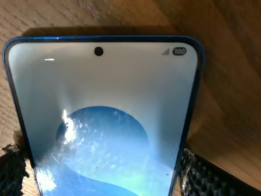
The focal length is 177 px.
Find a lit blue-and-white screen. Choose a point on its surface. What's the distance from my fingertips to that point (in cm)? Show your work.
Where the fingertips would meet: pixel (102, 160), depth: about 9.5 cm
Lit blue-and-white screen: pixel (103, 88), depth: about 7.0 cm
Ahead = object depth - fingertip depth = 7.0 - 9.5 = -2.5 cm
Right of the fingertips: about 0.1 cm
Down from the fingertips: about -3.8 cm
Straight-line distance = sqrt(ahead^2 + right^2 + down^2) = sqrt((-2.5)^2 + 0.1^2 + (-3.8)^2) = 4.5 cm
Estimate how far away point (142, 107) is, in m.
0.07
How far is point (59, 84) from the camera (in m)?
0.07
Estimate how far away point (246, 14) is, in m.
0.07
